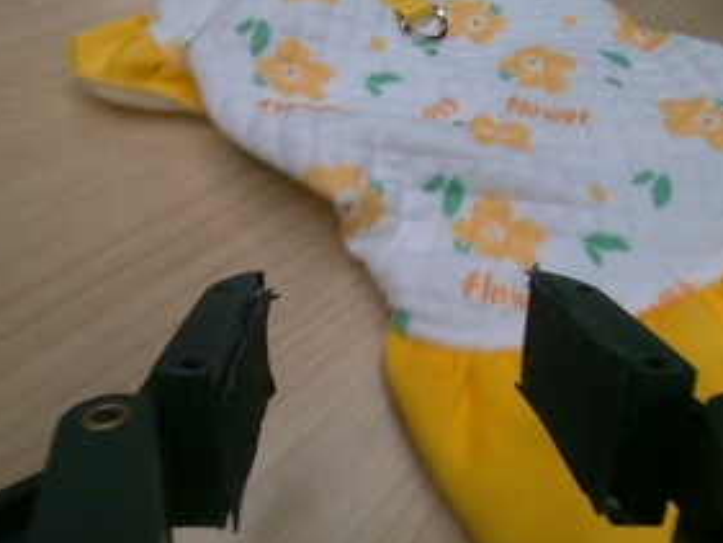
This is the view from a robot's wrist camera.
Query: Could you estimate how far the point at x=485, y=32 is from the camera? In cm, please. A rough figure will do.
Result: 24 cm
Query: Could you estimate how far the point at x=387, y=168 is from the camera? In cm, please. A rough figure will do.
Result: 18 cm
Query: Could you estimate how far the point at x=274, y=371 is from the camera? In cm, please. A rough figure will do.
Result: 16 cm
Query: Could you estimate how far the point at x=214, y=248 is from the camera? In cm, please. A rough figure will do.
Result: 18 cm
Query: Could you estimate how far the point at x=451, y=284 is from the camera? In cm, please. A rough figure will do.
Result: 16 cm
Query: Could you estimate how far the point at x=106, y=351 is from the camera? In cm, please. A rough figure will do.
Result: 16 cm
